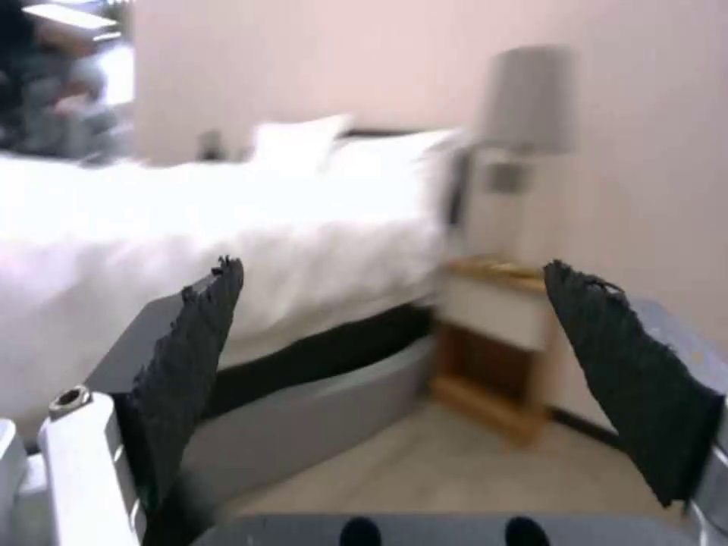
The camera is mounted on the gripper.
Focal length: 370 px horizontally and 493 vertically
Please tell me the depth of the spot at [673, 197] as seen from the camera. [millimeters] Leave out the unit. 1263
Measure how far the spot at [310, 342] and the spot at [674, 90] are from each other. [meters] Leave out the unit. 1.360
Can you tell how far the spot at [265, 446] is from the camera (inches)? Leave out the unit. 38.4
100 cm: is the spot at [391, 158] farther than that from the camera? Yes
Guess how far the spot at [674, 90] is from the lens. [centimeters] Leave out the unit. 124.4
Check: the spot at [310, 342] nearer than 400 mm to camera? No
